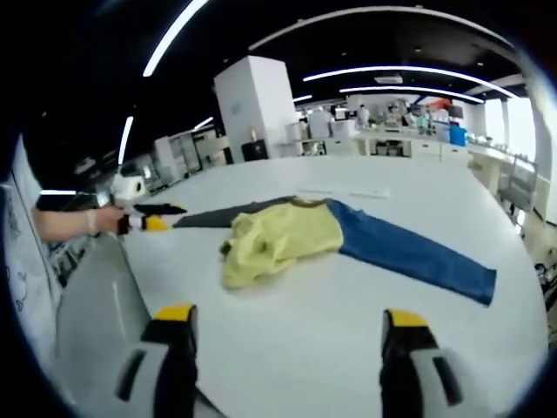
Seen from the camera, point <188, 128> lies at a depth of 512 cm.
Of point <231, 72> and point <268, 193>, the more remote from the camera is point <231, 72>.
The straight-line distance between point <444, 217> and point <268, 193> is 58 cm.
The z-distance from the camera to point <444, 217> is 33 cm.
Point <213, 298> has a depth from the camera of 28 cm.
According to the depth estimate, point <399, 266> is 25 cm from the camera.
